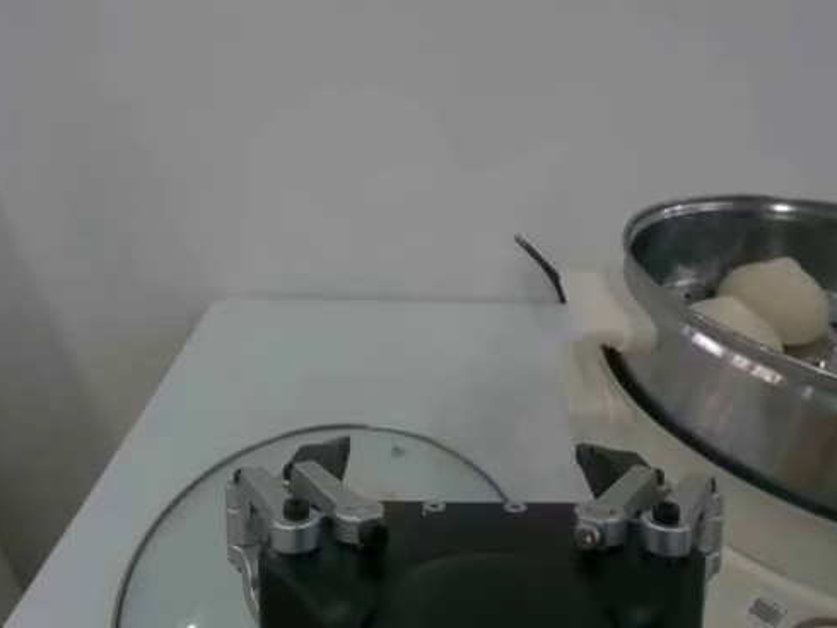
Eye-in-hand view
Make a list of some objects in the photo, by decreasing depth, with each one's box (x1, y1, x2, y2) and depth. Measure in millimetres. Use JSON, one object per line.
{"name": "white steamed bun", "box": [717, 258, 828, 345], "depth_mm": 389}
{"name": "glass pot lid", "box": [113, 427, 504, 628], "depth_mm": 380}
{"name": "white steamed bun", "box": [692, 297, 782, 352], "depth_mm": 353}

